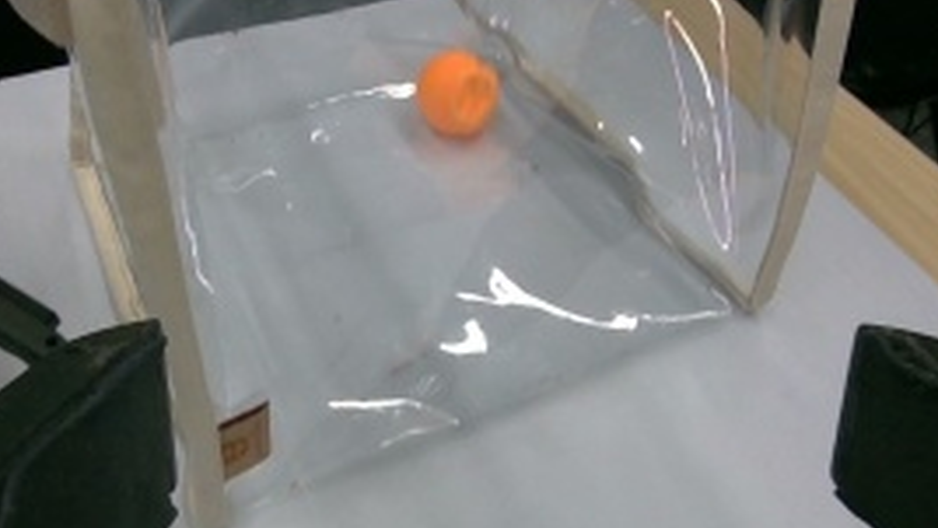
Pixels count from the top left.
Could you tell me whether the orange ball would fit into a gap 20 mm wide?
no
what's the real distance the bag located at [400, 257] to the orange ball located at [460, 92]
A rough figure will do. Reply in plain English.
The Euclidean distance from the bag located at [400, 257] to the orange ball located at [460, 92] measures 95 mm.
